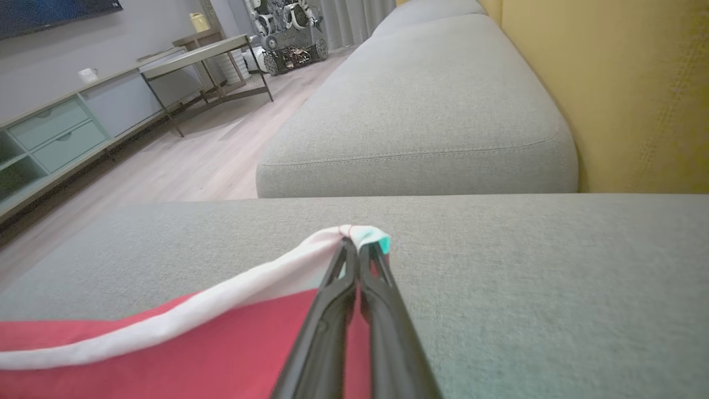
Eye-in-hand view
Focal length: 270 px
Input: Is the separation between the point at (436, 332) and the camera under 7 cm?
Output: No.
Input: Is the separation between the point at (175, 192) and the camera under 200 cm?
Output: Yes.
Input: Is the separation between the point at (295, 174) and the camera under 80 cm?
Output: Yes.
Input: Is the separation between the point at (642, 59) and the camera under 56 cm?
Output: Yes.
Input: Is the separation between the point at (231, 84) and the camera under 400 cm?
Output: Yes.
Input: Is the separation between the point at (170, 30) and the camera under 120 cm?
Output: No.
